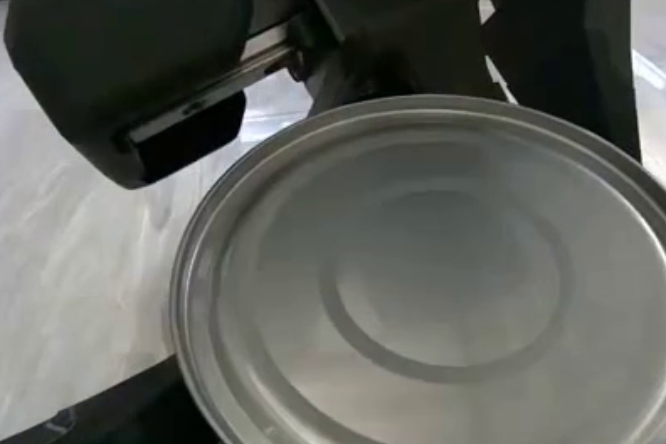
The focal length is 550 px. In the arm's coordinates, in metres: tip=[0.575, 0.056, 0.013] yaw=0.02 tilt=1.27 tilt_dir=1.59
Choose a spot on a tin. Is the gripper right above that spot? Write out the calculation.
Tin: at (449, 313)
Where the gripper would land: (450, 370)
Gap right in the image: about -0.002 m
Gap up in the image: about -0.008 m, ignoring height (the point only appears above the landing spot because of the viewpoint)
Image right, in the arm's axes = (cos(yaw), sin(yaw)) = (cos(0.02), sin(0.02)) = (1.000, 0.020)
Image up, in the arm's axes = (-sin(yaw), cos(yaw)) = (-0.020, 1.000)
Move = gap right * image right + gap up * image up = -0.002 * (1.000, 0.020) + (-0.008) * (-0.020, 1.000) = (-0.002, -0.008) m
Goal = tip + move = (0.575, 0.056) + (-0.002, -0.008) = (0.573, 0.048) m
Length of the move = sqrt((-0.002)^2 + (-0.008)^2) = 0.008 m
Lined up (within 0.02 m)? 0.008 < 0.02, so yes
